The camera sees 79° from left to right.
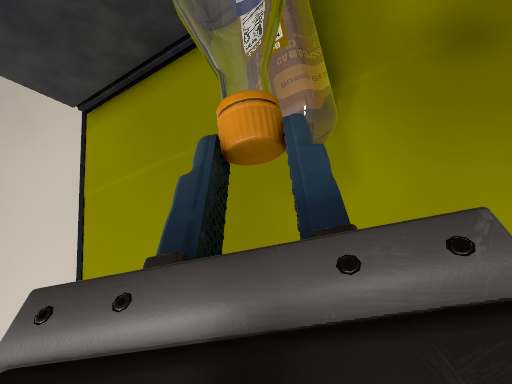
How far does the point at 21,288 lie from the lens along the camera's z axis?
618mm

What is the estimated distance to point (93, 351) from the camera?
6.3cm

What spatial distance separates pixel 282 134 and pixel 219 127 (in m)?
0.03

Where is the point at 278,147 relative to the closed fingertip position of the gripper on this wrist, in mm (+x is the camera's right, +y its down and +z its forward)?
(11, 4, -9)

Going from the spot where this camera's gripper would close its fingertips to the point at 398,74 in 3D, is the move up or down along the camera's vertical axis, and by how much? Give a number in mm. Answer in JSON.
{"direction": "up", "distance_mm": 83}

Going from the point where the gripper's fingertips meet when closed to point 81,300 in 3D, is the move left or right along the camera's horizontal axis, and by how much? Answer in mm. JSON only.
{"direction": "left", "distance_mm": 41}

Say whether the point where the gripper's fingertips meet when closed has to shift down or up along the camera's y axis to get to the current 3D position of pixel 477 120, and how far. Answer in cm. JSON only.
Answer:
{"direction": "up", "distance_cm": 3.2}

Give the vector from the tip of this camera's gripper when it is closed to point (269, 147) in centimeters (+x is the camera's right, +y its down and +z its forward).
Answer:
(0.7, 0.4, -1.1)

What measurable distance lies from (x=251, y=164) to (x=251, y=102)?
3.3cm

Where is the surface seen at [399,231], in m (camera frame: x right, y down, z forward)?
(0.030, 0.008, 0.064)

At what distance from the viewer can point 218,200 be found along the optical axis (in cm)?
12.6

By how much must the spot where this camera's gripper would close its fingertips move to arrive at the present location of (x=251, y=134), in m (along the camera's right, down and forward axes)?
(-0.001, 0.000, -0.021)

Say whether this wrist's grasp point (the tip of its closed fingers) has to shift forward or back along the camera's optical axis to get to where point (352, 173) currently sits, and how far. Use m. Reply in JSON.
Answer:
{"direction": "forward", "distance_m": 0.134}

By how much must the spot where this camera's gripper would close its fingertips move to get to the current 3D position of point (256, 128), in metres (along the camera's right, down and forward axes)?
(0.001, -0.003, -0.020)

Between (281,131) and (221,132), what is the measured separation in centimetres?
2.7

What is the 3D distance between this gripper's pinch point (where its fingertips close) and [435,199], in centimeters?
17.6

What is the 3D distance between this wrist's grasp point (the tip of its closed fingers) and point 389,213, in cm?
16.5

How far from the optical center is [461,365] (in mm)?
44

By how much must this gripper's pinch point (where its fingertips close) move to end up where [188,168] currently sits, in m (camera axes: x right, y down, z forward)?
(-0.084, -0.005, 0.238)

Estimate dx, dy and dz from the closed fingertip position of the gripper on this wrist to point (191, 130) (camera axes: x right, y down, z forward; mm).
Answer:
(-83, -55, 248)
